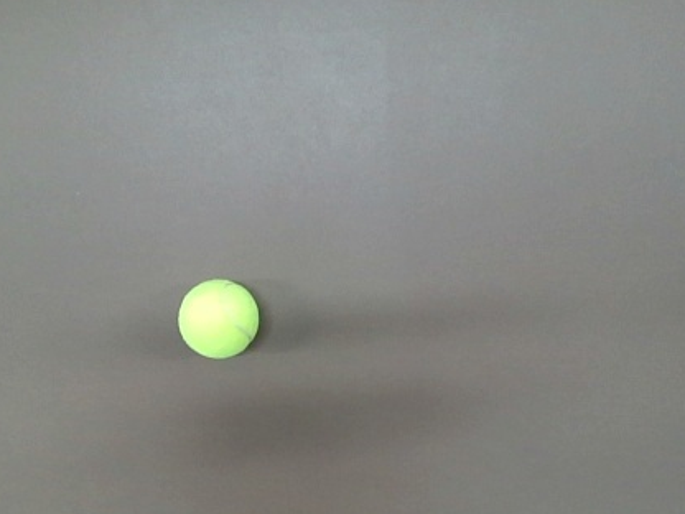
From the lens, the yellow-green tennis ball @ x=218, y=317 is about 49.7 centimeters away.
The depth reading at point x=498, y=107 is 53.0 centimeters.
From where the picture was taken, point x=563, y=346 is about 55.3 centimeters away.
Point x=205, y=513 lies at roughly 56.3 centimeters from the camera.
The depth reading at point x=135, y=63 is 51.8 centimeters.
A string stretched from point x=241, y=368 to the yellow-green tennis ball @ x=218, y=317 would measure 7.3 centimeters.
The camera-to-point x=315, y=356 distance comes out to 54.9 centimeters.
